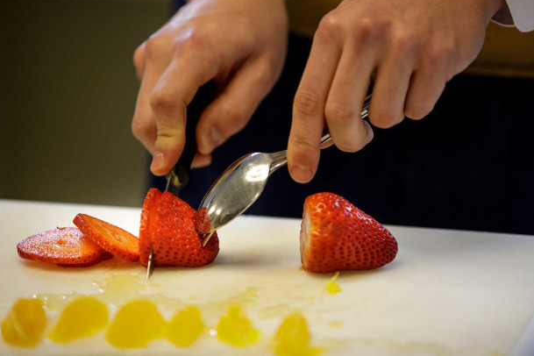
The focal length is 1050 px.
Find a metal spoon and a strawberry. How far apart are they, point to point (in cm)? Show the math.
Metal spoon: pixel (246, 182), depth ≈ 51.4 cm
Strawberry: pixel (342, 237), depth ≈ 49.4 cm
Offset across the image ≈ 5.2 cm
Depth offset = 51.4 − 49.4 = 2.0 cm
Total distance = √(offset across the image² + depth offset²) = √(5.2² + 2.0²) = 5.6 cm
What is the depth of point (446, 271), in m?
0.502
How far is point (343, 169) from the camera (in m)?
0.664
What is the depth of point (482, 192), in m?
0.640
